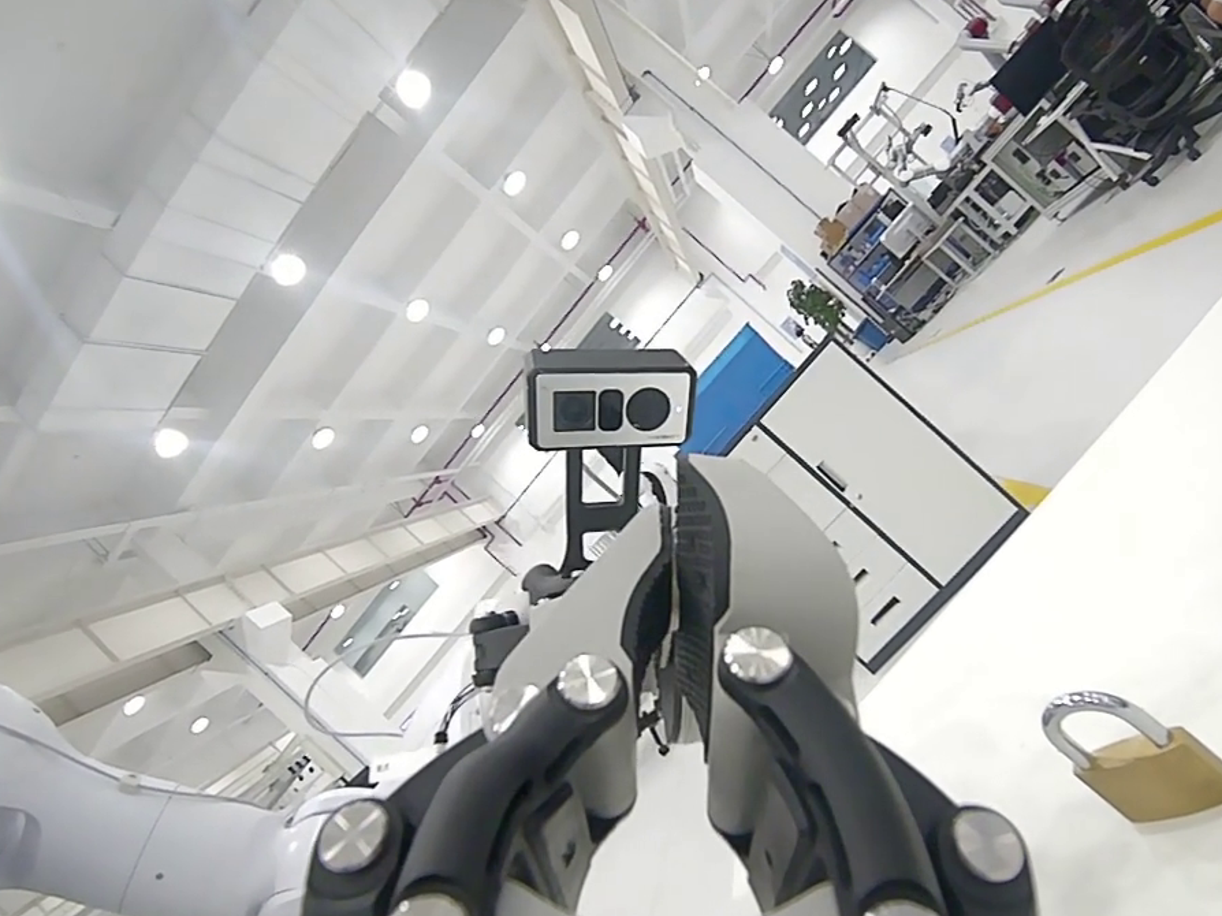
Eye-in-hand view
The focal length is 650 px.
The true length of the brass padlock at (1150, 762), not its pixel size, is 2.6 inches.
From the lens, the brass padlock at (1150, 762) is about 8.9 inches away.
